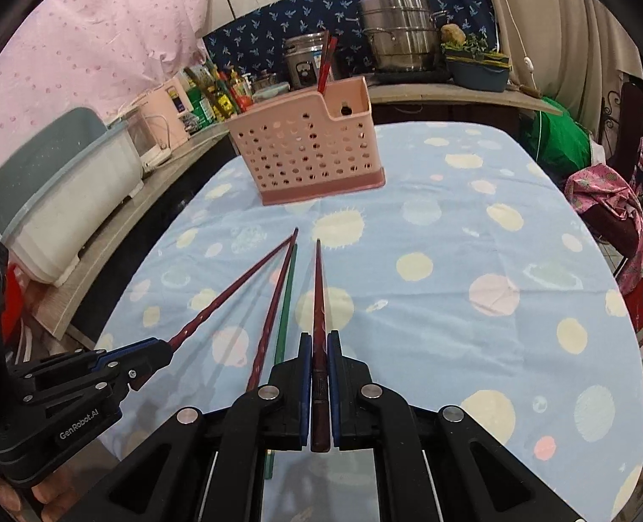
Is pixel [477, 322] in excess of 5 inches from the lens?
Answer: Yes.
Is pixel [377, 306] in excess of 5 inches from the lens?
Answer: Yes.
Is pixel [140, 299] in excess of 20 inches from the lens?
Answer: No.
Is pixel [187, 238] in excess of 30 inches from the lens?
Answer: No.
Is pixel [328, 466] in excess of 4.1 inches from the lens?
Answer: Yes.
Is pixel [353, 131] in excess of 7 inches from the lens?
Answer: Yes.
